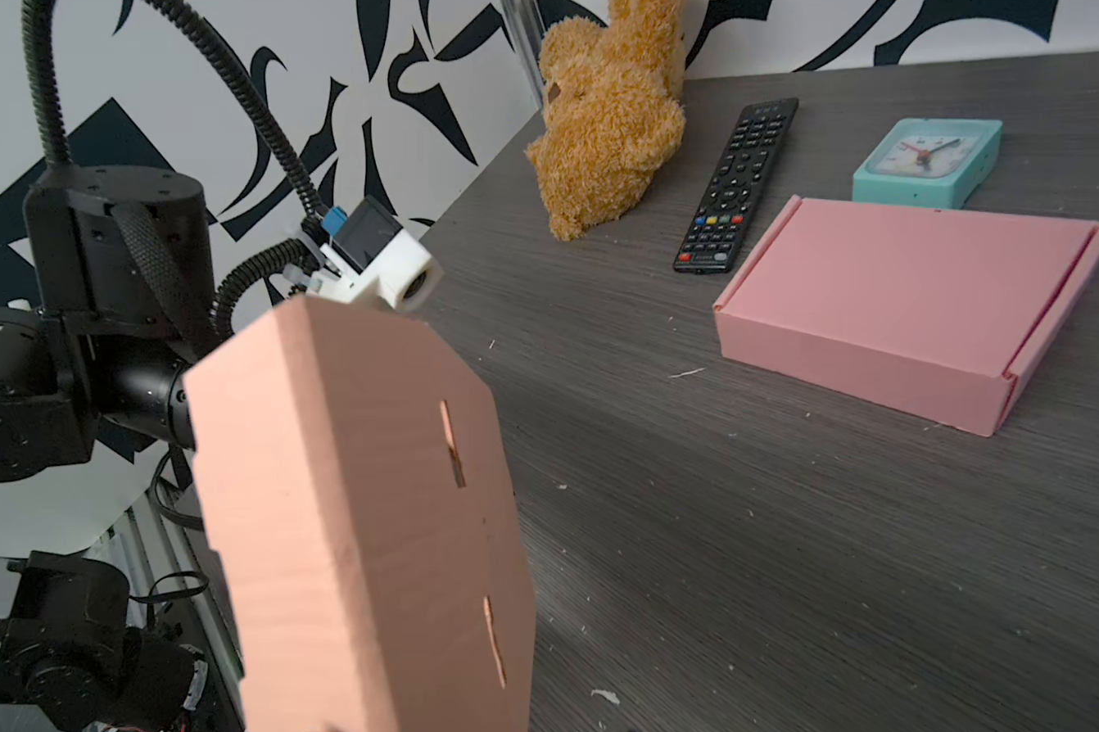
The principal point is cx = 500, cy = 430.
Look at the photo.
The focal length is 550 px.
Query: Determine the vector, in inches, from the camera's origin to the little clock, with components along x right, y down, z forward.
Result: (11.8, -6.8, 14.0)
